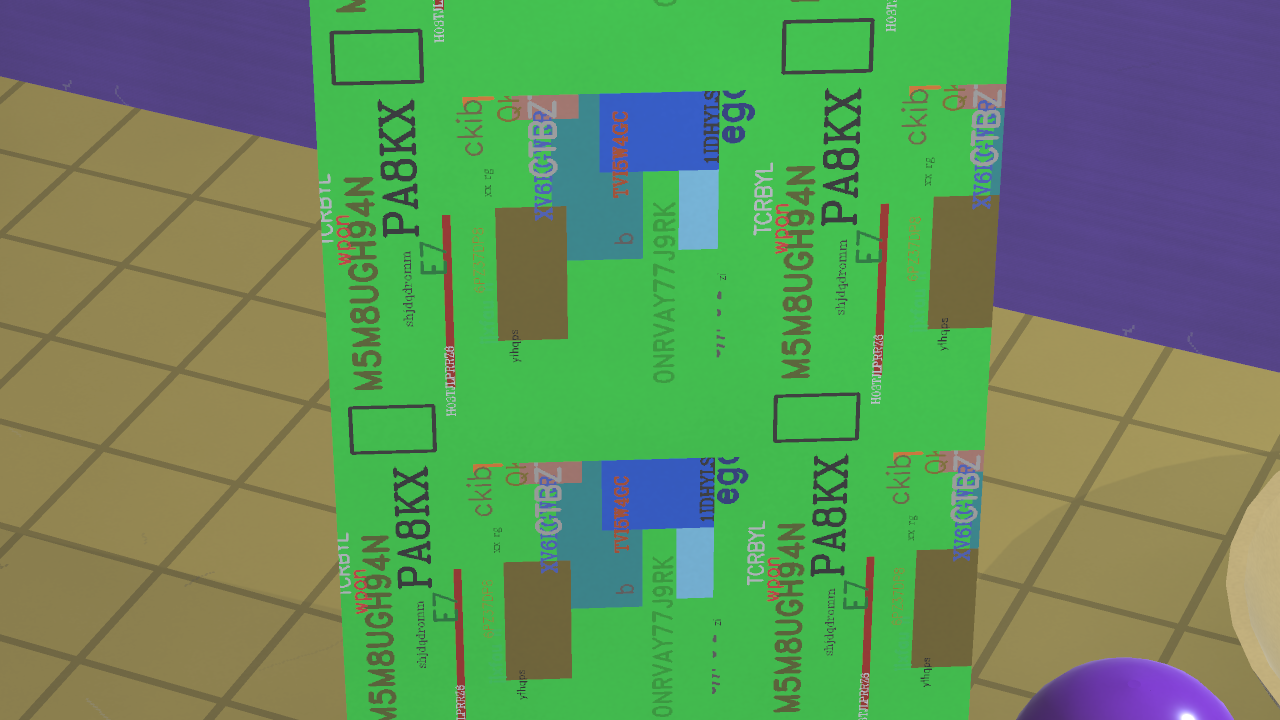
If I drew a straight line from the surface at <600, 323> to the surface at <184, 595>, how long would it be? 179 mm.
If I drew a straight line from the surface at <833, 541> to the surface at <459, 68>, how long would it be? 94 mm.
If I drew a straight line from the surface at <45, 578> to the surface at <964, 513>, how long would it be? 206 mm.
From this vantage point, how far off is the surface at <45, 578>? 701 mm.
The surface at <612, 201> is less than 1200 mm from camera, true? Yep.
Which of the surface at <964, 513> and the surface at <184, 595> is the camera farther from? The surface at <184, 595>.
